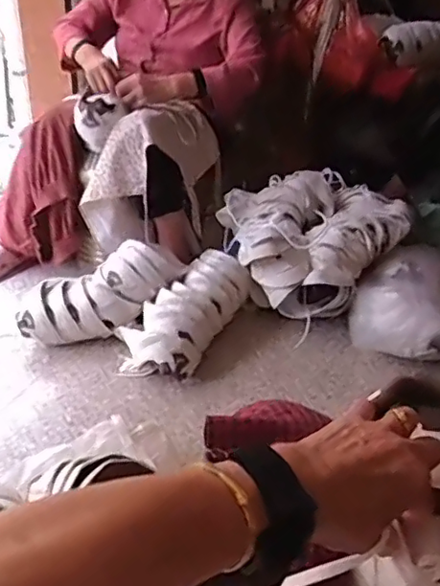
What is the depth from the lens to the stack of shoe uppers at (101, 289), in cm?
133.5
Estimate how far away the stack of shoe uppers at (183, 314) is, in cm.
135.9
